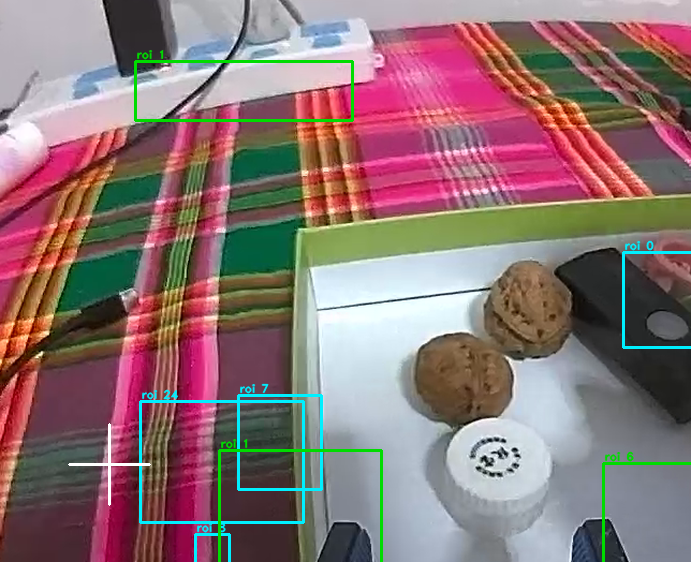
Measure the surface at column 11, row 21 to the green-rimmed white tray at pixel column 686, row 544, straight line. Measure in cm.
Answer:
62.2 centimetres.
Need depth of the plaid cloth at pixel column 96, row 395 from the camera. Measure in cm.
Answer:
22.0 centimetres.
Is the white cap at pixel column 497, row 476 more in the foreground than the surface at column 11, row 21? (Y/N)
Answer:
Y.
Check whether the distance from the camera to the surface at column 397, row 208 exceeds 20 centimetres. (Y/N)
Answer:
Y.
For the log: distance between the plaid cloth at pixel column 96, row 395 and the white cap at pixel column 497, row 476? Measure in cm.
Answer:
14.4 centimetres.
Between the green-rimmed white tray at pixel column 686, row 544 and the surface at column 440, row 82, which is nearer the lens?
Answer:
The green-rimmed white tray at pixel column 686, row 544.
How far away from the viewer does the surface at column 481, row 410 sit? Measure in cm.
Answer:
17.4 centimetres.
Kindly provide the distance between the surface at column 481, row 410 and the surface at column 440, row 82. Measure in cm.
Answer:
28.4 centimetres.
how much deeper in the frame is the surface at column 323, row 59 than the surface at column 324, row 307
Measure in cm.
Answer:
16.9 centimetres.
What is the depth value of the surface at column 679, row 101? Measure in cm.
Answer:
36.9 centimetres.
